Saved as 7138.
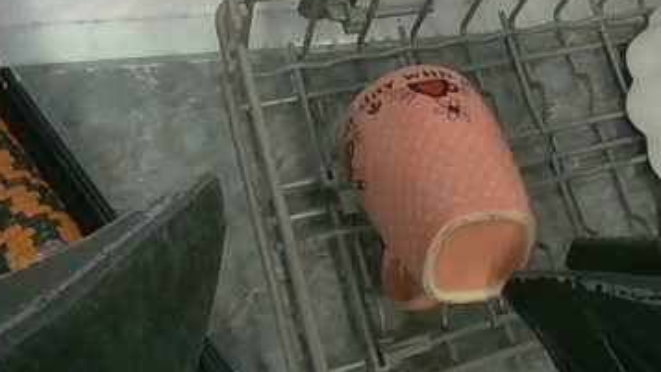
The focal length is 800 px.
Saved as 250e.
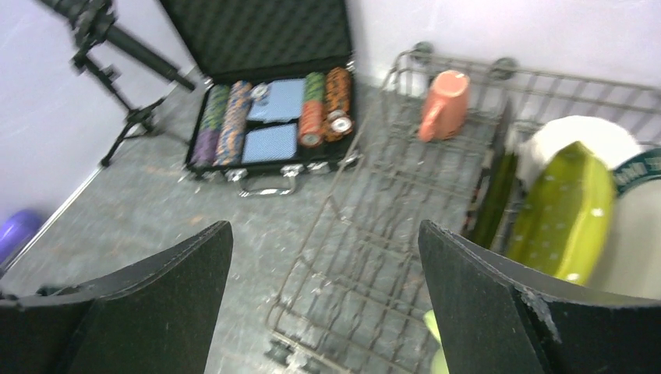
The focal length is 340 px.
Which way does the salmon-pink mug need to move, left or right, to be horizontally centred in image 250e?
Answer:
left
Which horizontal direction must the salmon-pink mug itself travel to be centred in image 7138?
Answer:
left
